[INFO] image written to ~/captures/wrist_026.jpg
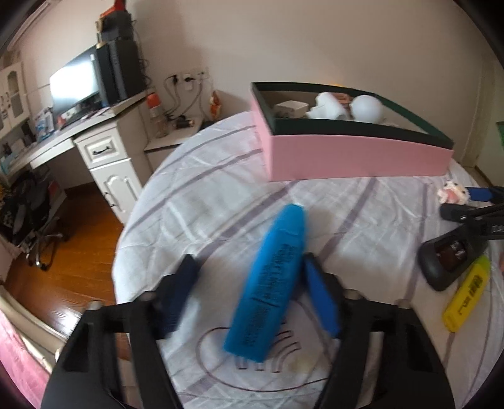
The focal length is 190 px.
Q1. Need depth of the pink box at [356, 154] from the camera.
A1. About 158 mm.

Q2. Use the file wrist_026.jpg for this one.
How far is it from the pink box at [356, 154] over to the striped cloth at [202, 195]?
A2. ~147 mm

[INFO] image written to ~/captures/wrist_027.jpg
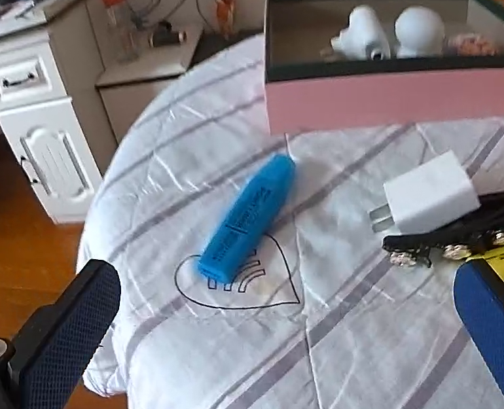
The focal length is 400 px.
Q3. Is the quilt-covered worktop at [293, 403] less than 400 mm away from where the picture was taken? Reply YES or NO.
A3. YES.

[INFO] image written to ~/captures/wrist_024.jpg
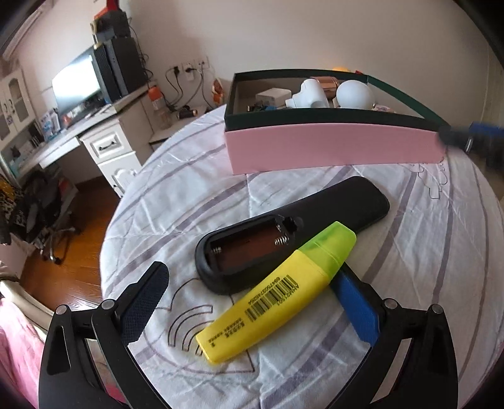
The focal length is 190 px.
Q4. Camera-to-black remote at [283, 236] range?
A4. About 117 mm from the camera.

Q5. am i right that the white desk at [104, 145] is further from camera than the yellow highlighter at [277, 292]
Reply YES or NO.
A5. YES.

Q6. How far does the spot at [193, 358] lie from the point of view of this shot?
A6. It's roughly 80 mm from the lens.

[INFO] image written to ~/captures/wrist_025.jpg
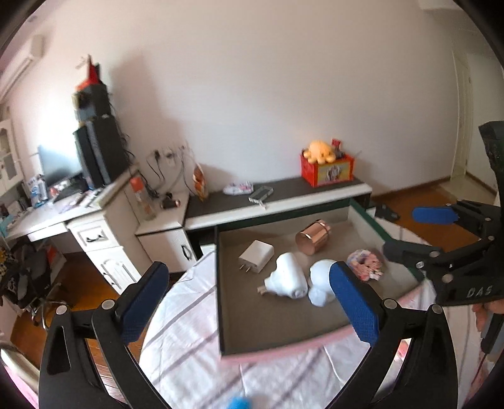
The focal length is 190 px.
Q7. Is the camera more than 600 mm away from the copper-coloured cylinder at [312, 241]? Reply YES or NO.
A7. NO.

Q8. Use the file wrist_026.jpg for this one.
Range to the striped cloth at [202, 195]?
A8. Estimated at 162 mm.

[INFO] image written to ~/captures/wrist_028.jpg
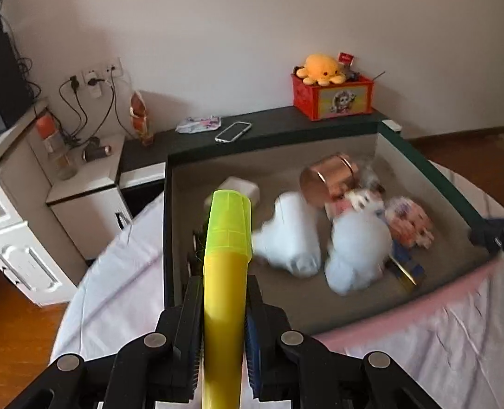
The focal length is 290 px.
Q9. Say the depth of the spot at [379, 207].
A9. I'd say 258 mm.

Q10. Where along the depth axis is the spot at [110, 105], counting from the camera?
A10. Depth: 1063 mm.

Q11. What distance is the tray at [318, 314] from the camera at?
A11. Its depth is about 212 mm.

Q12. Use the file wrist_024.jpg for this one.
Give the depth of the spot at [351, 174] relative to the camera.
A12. I'd estimate 159 mm.

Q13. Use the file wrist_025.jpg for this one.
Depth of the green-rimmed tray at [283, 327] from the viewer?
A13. Roughly 217 mm.

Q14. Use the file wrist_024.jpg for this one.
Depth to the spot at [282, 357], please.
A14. Depth: 77 mm.

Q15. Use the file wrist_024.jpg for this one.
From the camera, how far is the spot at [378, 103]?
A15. The camera is 272 mm from the spot at [378, 103].

